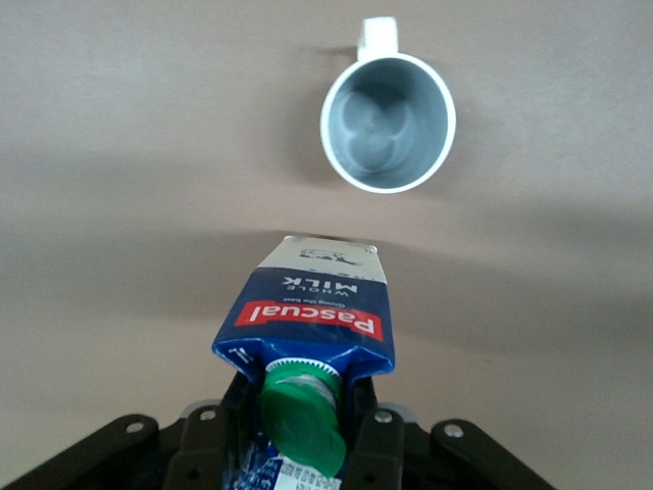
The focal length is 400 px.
Operator: Farther one, the point at (453,469) or the point at (529,339)?
A) the point at (529,339) B) the point at (453,469)
Robot: A)
Operator: Is it the case that the point at (343,371) lies farther from the camera than the point at (149,229)?
A) No B) Yes
Robot: A)
Operator: How far are the point at (149,229) and the point at (217,121) from each other?
A) 2.9 inches B) 1.9 inches C) 4.6 inches D) 1.2 inches
Robot: C)
